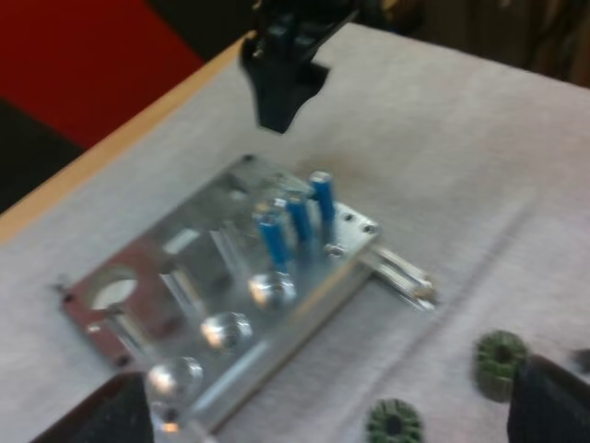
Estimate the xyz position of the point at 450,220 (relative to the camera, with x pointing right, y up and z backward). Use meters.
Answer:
(0.140, 0.011, -0.546)

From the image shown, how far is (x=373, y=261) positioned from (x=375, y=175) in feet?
0.461

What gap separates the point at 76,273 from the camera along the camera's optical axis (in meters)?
0.592

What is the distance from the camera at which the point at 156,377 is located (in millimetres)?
429

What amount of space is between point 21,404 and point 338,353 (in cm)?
28.6

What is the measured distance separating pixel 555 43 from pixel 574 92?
790 millimetres

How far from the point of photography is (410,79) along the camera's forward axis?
70.0cm

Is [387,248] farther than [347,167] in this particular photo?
No

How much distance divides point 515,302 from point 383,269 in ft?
0.372

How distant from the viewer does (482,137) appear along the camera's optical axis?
2.004 feet

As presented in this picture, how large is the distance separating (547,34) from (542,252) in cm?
99.6

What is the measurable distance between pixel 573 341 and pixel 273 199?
0.922 ft

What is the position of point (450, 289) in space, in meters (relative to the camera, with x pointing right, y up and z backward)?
(0.127, -0.051, -0.496)

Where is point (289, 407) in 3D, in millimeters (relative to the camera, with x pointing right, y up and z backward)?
(-14, -141, -453)

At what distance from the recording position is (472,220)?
54.1cm

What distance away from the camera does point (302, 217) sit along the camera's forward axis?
46.8 cm

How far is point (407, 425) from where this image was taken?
38.8cm

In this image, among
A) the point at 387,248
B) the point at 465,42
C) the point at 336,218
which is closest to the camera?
the point at 336,218

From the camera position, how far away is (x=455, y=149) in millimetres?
607

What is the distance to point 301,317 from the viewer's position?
45.2 centimetres

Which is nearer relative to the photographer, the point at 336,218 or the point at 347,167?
the point at 336,218

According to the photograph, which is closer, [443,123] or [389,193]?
[389,193]

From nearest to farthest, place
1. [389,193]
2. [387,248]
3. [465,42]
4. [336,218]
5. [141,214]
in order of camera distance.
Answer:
[336,218] → [387,248] → [389,193] → [141,214] → [465,42]
